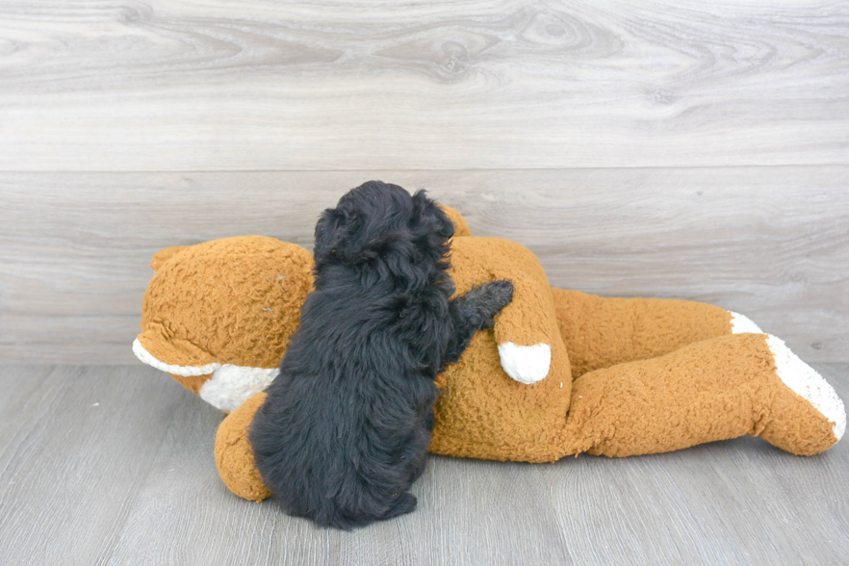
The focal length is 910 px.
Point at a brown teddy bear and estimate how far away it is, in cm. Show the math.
Position in the image: (504, 368)
Endpoints: (143, 320), (841, 401)
Apparent span = √((841 − 143)² + (401 − 320)²) = 703 px
True span ≈ 58.0 cm
Distance from the camera = focal length × true span ÷ apparent span = 910 × 58.0 ÷ 703 = 75.1 cm
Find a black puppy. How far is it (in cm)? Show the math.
Position in the image: (368, 360)
Endpoints: (319, 522), (417, 192)
Apparent span = √((417 − 319)² + (522 − 192)²) = 344 px
True span ≈ 25.3 cm
Distance from the camera = focal length × true span ÷ apparent span = 910 × 25.3 ÷ 344 = 66.9 cm
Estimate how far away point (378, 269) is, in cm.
67.0
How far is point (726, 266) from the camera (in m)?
0.908
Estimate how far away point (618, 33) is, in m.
0.846
